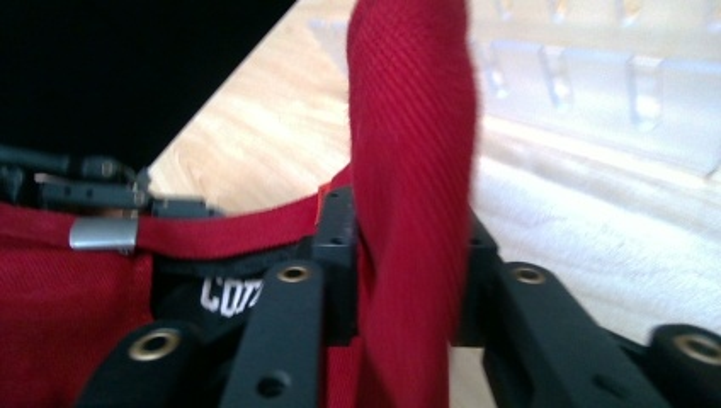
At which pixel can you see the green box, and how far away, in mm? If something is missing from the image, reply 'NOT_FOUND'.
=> NOT_FOUND
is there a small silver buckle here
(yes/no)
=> yes
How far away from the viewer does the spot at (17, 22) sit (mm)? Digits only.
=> 544
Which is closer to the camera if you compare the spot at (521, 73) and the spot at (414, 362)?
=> spot at (414, 362)
